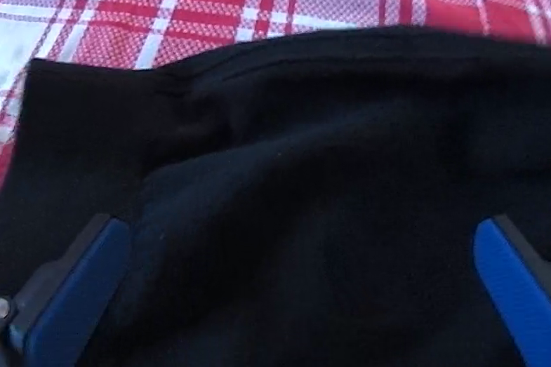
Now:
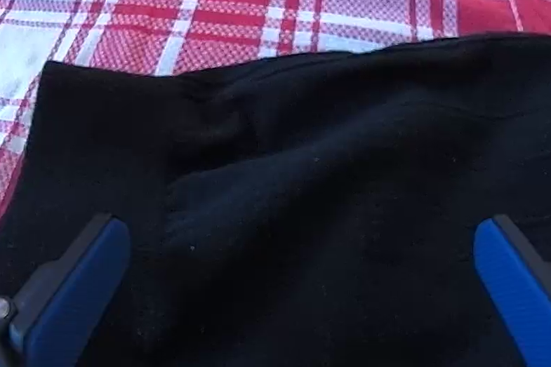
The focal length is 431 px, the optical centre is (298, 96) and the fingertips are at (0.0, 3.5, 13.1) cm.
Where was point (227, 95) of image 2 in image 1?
[202, 92]
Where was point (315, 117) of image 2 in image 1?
[283, 114]
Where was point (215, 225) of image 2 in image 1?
[190, 217]
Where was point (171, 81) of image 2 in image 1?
[150, 77]
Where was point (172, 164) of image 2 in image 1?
[149, 157]
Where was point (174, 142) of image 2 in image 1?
[152, 136]
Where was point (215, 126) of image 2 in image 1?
[189, 120]
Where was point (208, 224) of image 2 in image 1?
[183, 215]
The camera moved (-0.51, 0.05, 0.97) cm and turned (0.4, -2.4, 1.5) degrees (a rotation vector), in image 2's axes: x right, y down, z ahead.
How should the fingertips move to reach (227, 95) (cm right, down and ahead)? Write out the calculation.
Match in image 1: (202, 92)
Lens distortion: small
With the camera's turn undone = (202, 92) rotated by (-0.4, 2.4, -1.5) degrees = (221, 97)
Shift in x = 221 − 227 = -6 px, too small to triangulate
Estimated depth ≈ 15.5 cm
Right of the camera = (x − centre x) × depth / focal length = (227 − 298) × 15.5 / 431 = -2.6 cm
Down from the camera = (y − centre y) × depth / focal length = (95 − 96) × 15.5 / 431 = 0.0 cm
From the fingertips = (right, down, depth) − fingertips = (-2.6, 0.0, 15.5) − (0.0, 3.5, 13.1) = (-2.6, -3.5, 2.4) cm
Between the fingers? no
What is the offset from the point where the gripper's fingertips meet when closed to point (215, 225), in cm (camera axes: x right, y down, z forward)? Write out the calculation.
Match in image 1: (190, 217)
Lens distortion: small
With the camera's turn undone = (190, 217) rotated by (-0.4, 2.4, -1.5) degrees = (212, 222)
Shift in x = 212 − 215 = -3 px, too small to triangulate
Estimated depth ≈ 11.6 cm
Right of the camera ≈ -2.4 cm
Down from the camera ≈ 3.6 cm
From the fingertips = (right, down, depth) − fingertips = (-2.4, 3.6, 11.6) − (0.0, 3.5, 13.1) = (-2.4, 0.1, -1.5) cm
Between the fingers? maybe
